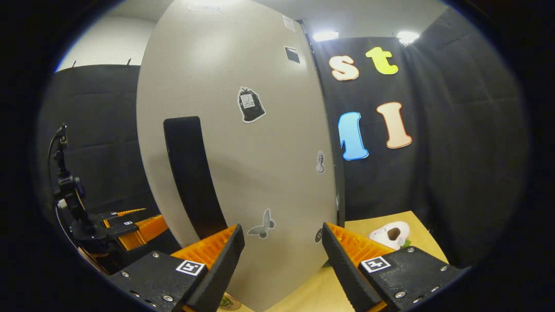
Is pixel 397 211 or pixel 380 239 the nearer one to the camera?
pixel 380 239

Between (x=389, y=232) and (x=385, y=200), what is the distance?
16.16 inches

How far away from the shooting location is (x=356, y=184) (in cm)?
83.7

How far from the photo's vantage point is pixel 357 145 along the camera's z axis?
85.2 centimetres

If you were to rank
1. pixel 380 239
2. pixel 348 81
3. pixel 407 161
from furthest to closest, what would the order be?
1. pixel 348 81
2. pixel 407 161
3. pixel 380 239

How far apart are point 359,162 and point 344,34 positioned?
1135mm

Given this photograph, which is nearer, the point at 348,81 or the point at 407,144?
the point at 407,144

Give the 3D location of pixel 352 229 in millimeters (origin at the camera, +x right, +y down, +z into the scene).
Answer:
(351, 393, 644)

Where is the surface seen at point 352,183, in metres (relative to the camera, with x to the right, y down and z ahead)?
(0.418, 0.177, 0.846)

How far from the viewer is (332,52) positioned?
932 millimetres

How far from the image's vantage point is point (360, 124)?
33.82 inches

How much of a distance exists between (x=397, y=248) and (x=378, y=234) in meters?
0.111

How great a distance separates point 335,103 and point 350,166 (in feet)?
1.457

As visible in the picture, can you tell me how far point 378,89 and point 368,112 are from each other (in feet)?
0.687

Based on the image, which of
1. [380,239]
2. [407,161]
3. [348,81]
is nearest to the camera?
[380,239]

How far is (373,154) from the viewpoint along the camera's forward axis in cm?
81.3

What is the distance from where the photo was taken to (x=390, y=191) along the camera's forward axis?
0.765 m

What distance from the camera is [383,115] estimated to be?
0.803 metres

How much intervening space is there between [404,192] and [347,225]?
16.88 inches

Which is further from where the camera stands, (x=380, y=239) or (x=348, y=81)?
(x=348, y=81)

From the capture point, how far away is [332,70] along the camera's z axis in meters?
0.939

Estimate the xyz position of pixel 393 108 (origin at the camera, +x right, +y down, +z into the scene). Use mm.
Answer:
(699, -321, 774)

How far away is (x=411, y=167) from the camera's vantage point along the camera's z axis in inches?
28.28
